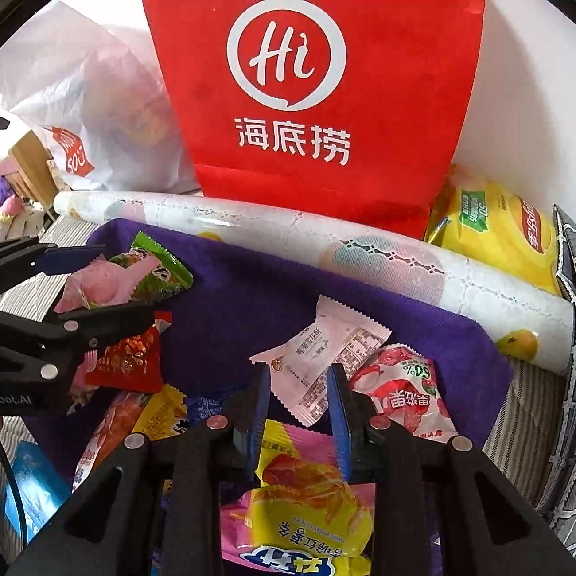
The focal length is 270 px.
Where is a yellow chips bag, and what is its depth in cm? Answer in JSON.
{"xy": [501, 231], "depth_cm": 17.6}
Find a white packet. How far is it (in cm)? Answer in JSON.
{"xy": [324, 350], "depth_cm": 15.7}
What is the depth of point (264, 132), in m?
0.174
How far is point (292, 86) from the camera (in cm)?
13.4
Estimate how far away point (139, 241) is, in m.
0.211
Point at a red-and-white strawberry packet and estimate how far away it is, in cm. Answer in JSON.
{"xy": [404, 390], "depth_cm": 13.8}
